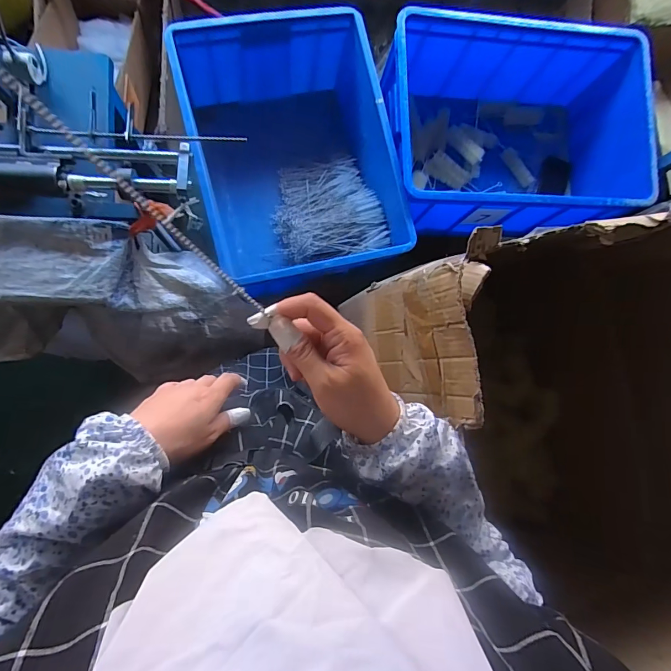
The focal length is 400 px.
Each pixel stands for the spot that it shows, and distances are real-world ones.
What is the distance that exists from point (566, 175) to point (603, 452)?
78.3cm

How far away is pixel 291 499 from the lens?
0.829ft

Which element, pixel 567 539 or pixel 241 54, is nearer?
pixel 567 539

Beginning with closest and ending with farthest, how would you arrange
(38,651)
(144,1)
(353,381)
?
(38,651) < (353,381) < (144,1)

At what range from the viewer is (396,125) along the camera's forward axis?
890 mm

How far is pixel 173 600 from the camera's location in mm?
162

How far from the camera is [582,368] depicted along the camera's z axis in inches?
29.15

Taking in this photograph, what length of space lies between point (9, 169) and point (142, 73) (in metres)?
0.723

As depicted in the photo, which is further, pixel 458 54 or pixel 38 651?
pixel 458 54

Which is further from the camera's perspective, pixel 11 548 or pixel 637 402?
pixel 637 402

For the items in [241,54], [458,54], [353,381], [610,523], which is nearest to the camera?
[353,381]

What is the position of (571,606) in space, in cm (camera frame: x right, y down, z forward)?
(45.9, 52.8, 75.0)

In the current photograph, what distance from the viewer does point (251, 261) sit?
39.85 inches

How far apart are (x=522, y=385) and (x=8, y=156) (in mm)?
946

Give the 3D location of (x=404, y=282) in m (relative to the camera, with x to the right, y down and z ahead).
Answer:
(0.090, -0.067, 0.521)

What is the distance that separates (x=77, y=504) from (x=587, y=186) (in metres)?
1.253

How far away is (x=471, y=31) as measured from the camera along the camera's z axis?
95.9 centimetres

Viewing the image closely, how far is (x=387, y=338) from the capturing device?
0.567 m

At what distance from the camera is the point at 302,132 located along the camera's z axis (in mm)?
1088

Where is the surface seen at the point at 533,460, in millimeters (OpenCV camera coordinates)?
(414, 265, 826)

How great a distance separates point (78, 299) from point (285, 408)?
1.497ft

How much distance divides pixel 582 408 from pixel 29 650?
0.840m

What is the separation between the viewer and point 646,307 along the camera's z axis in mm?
611
